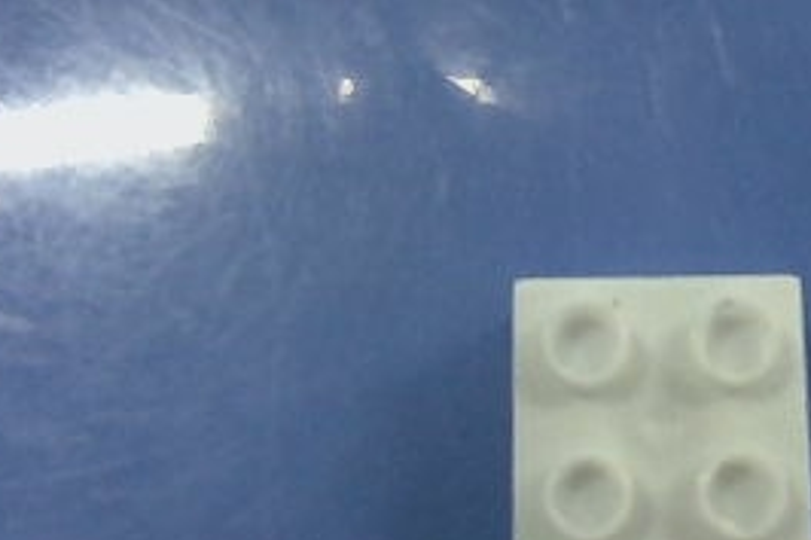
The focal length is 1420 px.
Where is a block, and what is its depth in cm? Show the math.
Pixel: (660, 388)
Edge pixels: (515, 429), (807, 424)
Size in the image = √((807 - 515)² + (429 - 424)²) = 292 px
Actual size ≈ 3.1 cm
Depth = focal length × actual size / size in the image = 1420 × 3.1 / 292 = 15.1 cm
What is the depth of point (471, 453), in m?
0.171
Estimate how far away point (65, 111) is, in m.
0.183
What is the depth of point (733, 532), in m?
0.147
